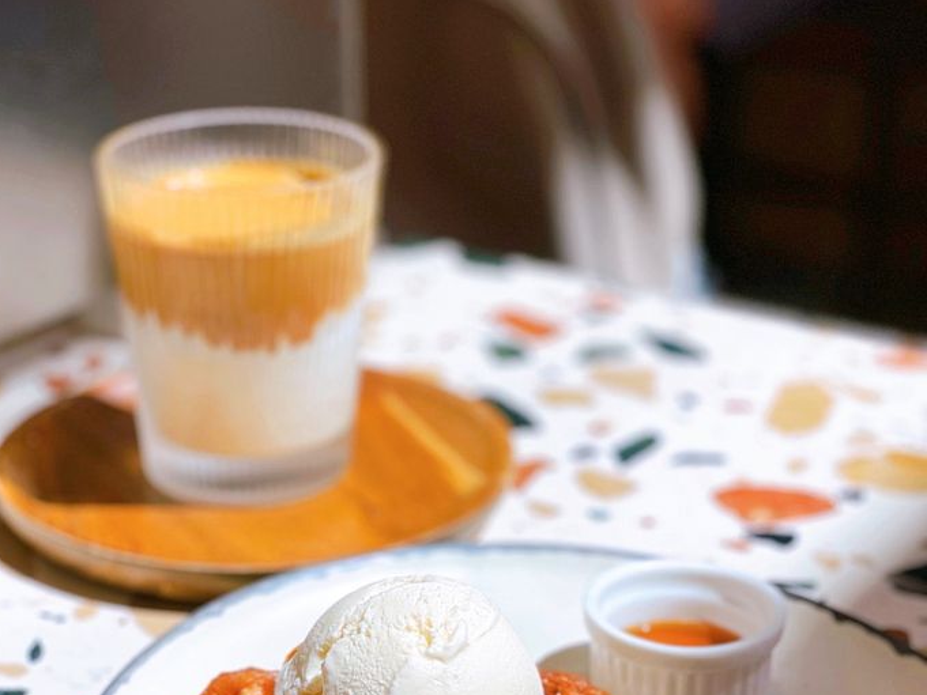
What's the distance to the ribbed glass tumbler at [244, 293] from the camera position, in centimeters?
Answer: 64.0 centimeters.
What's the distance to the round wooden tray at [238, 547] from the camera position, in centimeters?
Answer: 64.1 centimeters.
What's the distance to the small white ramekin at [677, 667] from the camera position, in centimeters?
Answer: 54.7 centimeters.
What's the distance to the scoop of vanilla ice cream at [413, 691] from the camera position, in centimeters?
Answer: 50.4 centimeters.
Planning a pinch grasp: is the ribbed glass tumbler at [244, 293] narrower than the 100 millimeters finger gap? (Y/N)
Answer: Y.
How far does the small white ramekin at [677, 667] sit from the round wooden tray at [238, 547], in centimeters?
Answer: 14.4 centimeters.
